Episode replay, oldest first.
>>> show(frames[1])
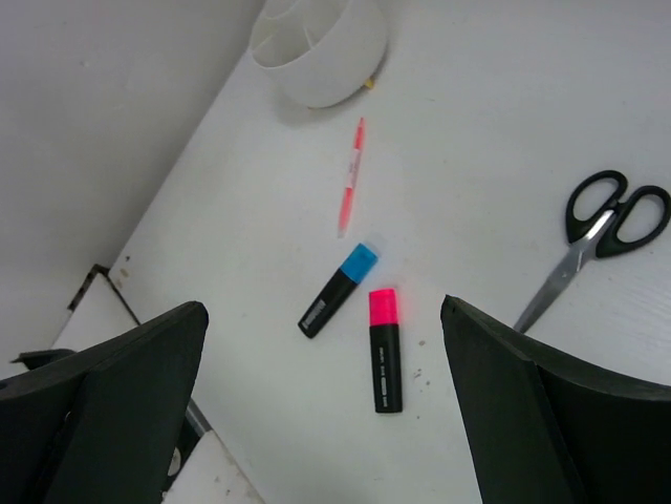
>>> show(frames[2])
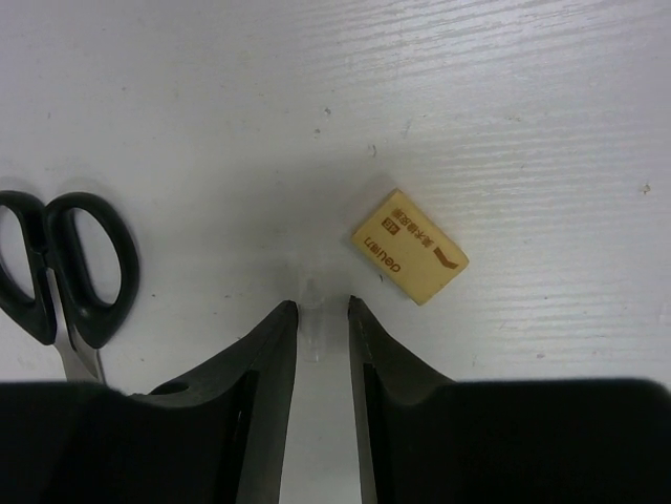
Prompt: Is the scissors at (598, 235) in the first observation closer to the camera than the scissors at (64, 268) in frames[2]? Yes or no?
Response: No.

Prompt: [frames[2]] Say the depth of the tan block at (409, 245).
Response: 12.9cm.

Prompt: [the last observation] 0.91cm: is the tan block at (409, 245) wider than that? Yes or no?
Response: Yes.

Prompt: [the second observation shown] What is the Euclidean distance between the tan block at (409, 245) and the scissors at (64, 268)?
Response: 12.6cm.

